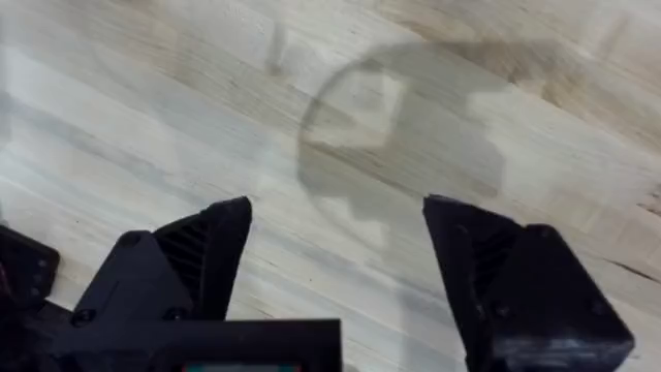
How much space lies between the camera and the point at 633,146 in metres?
0.346

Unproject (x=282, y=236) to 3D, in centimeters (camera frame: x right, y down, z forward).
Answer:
(-5.6, 5.9, 40.3)

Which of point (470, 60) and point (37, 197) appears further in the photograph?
point (37, 197)

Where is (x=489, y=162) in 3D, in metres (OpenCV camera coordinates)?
(0.148, -0.017, 0.363)

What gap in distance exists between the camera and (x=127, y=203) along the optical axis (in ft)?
1.342

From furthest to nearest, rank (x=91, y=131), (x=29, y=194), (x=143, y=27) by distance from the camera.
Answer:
(x=29, y=194), (x=91, y=131), (x=143, y=27)

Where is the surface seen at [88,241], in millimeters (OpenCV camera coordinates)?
(-279, 69, 426)

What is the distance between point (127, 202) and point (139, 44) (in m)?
0.165

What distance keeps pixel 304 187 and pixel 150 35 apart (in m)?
0.206

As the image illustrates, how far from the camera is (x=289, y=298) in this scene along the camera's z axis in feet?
1.385

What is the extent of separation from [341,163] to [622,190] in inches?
10.56

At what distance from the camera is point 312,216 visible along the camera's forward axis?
0.393 meters

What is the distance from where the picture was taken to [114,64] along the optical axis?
369 millimetres

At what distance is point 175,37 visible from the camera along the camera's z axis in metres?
0.357

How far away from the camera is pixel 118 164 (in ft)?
1.305

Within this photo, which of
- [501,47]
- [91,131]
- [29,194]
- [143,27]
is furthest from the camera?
[29,194]

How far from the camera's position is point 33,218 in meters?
0.424

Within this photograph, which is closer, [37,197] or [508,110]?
[508,110]

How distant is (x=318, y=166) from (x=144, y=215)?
0.201 metres

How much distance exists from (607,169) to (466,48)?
0.177 metres

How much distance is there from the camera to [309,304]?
422 millimetres

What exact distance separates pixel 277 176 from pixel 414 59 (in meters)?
0.174

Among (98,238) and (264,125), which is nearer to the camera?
(264,125)
